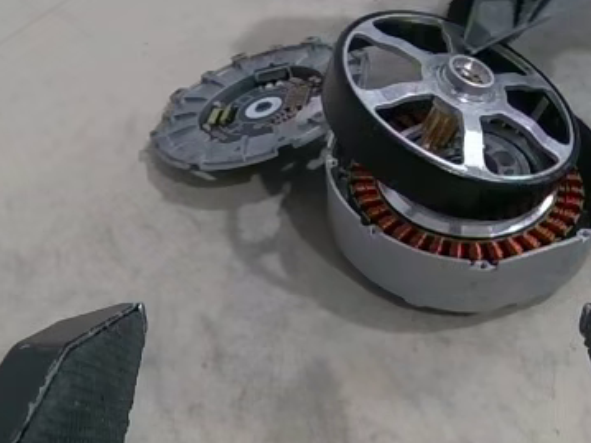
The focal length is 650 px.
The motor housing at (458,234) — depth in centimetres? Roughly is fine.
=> 19
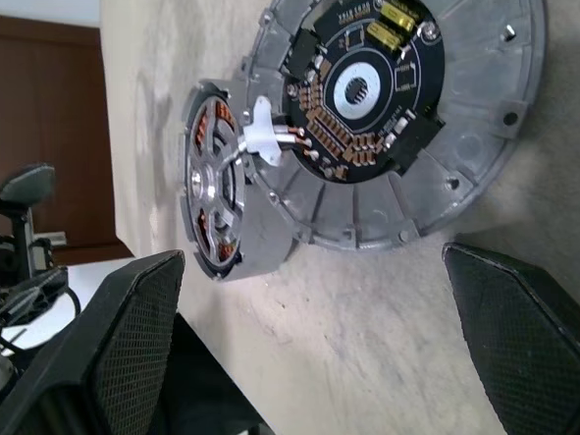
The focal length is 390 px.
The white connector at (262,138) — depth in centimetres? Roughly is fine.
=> 13
